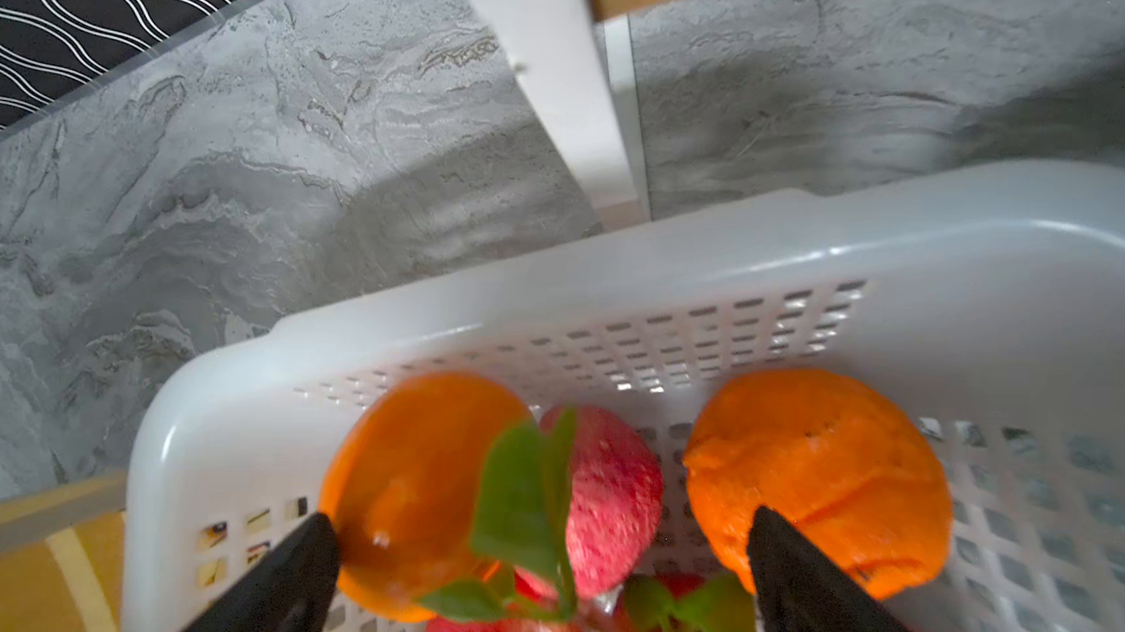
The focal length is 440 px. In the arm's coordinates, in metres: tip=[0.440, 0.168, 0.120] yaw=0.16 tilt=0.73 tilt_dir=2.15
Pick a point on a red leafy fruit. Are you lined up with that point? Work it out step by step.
Red leafy fruit: at (611, 489)
Going straight down, the gripper lands at: (593, 485)
Offset right in the picture ≈ 0.005 m
Offset up in the picture ≈ -0.002 m
Picture right, in the arm's axes = (cos(yaw), sin(yaw)) = (cos(0.16), sin(0.16)) = (0.987, 0.159)
Picture up, in the arm's axes = (-sin(yaw), cos(yaw)) = (-0.159, 0.987)
Move = offset right * picture right + offset up * picture up = 0.005 * (0.987, 0.159) + (-0.002) * (-0.159, 0.987) = (0.005, -0.001) m
Goal = tip + move = (0.440, 0.168) + (0.005, -0.001) = (0.445, 0.167) m
Length of the move = sqrt(0.005^2 + (-0.001)^2) = 0.005 m
Lined up (within 0.02 m)? 0.005 < 0.02, so yes
